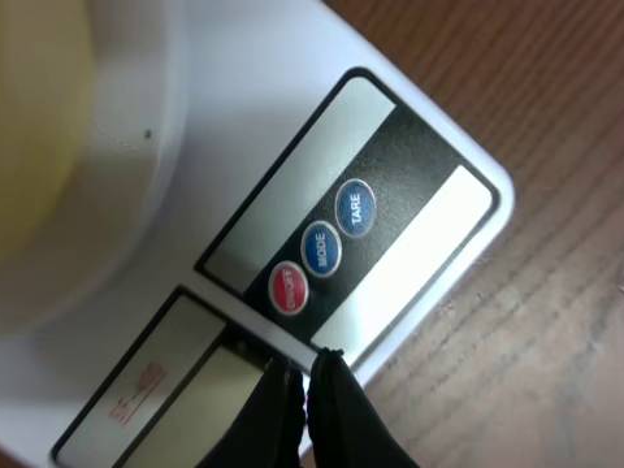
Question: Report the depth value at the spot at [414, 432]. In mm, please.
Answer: 145mm or so.

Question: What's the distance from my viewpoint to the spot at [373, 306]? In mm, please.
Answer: Around 121mm.

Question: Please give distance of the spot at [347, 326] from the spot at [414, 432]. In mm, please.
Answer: The distance is about 54mm.

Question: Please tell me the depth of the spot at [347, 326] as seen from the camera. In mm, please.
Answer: I'd say 122mm.

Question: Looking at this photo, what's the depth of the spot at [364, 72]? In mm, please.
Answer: I'd say 106mm.

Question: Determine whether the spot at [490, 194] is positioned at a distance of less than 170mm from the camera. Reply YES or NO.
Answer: YES

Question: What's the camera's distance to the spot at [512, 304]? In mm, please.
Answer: Roughly 138mm.

